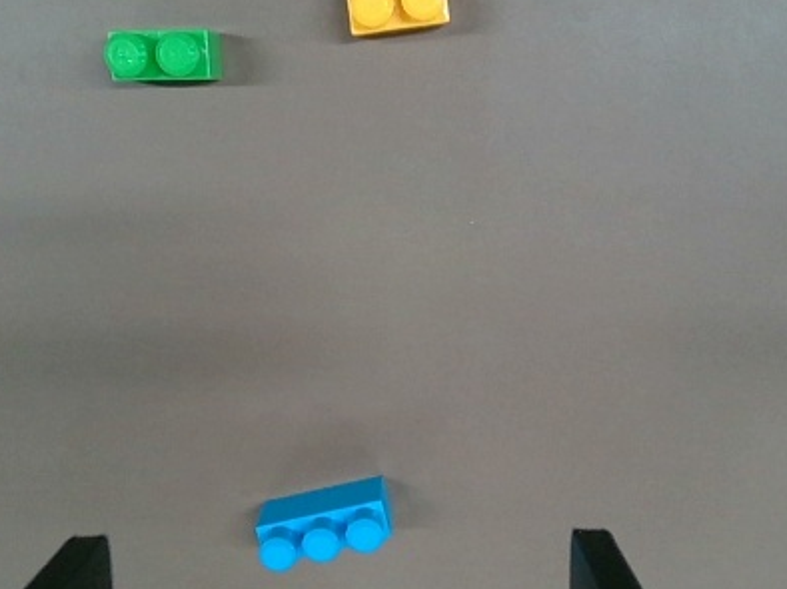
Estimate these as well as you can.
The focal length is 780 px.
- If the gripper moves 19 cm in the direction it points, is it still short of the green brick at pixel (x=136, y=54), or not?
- Yes.
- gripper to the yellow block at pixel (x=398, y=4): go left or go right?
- Right.
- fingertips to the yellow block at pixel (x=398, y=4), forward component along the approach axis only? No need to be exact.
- Around 34 cm.
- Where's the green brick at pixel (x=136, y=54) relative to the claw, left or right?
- Left.
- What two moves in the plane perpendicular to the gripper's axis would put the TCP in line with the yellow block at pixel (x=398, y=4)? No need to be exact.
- Right: 1 cm, up: 19 cm.
